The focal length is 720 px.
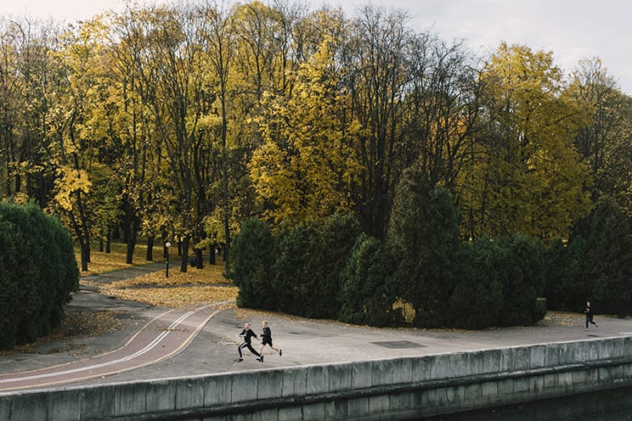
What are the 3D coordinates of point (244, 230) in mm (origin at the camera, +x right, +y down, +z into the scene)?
(-3570, 995, 35839)

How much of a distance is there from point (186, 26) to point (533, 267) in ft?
93.0

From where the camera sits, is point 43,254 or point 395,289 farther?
point 395,289

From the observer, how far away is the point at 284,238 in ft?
115

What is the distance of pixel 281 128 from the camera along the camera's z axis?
39.9 meters

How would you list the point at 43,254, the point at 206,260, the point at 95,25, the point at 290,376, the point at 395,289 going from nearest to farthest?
the point at 290,376 < the point at 43,254 < the point at 395,289 < the point at 95,25 < the point at 206,260

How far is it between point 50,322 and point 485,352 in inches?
629

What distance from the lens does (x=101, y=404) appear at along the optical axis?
17061 mm

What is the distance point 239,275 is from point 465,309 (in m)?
11.1

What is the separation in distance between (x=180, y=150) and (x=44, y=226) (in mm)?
23193

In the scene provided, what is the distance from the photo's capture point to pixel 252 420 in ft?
62.9

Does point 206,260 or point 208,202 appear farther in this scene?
point 206,260

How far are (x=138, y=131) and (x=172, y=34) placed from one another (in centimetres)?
739

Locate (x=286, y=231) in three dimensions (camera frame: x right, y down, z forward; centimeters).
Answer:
(-144, 103, 3543)

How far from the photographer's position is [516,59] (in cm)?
4624

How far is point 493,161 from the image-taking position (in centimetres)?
4358

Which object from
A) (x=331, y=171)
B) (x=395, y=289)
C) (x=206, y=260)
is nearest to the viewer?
(x=395, y=289)

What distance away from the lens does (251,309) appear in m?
35.5

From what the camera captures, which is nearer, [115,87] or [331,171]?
[331,171]

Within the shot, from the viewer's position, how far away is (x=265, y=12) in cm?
5166

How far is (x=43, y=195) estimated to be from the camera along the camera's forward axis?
170 feet

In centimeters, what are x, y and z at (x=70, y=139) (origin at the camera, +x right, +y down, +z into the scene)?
(-1698, -489, 4990)

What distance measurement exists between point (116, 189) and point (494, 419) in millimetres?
37929
